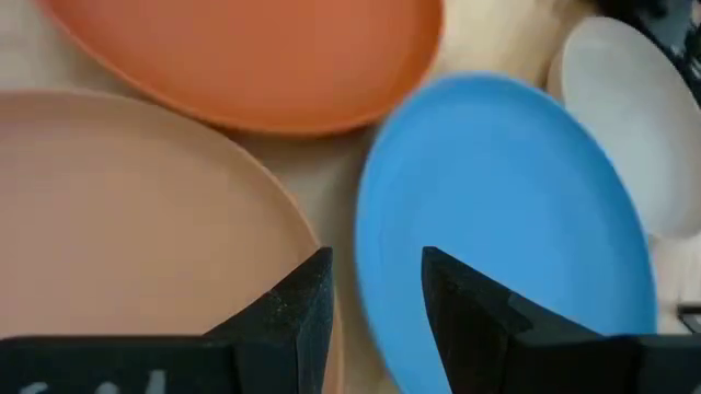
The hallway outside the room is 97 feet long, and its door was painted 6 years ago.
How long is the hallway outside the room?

97 feet

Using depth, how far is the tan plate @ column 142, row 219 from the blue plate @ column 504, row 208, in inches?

approximately 7.7 inches

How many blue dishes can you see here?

There is one blue dish.

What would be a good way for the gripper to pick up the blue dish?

Pinch it gently by the rim with one finger on each side of the edge, and keep it level while lifting.

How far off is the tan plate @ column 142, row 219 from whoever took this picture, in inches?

approximately 5.6 inches

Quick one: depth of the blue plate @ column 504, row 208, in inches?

approximately 8.7 inches

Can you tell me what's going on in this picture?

A black two-fingered gripper is held over several round, colorful dishes resting on a light-colored surface.

